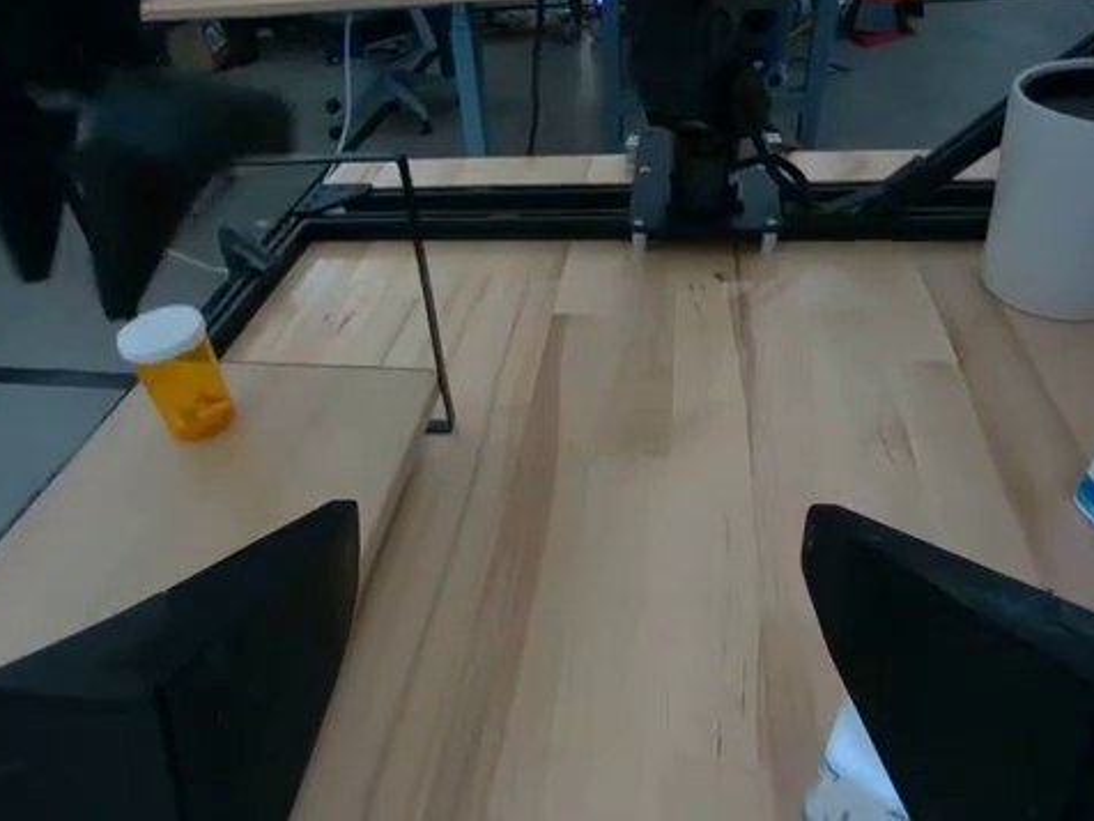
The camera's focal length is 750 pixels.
### Which way should the gripper drift, right or left, to bump into the orange bottle at pixel x=164, y=346?
left

### Suppose the image were accidentally flipped left-to-right. On which side of centre would the orange bottle at pixel x=164, y=346 then be, left or right?
right

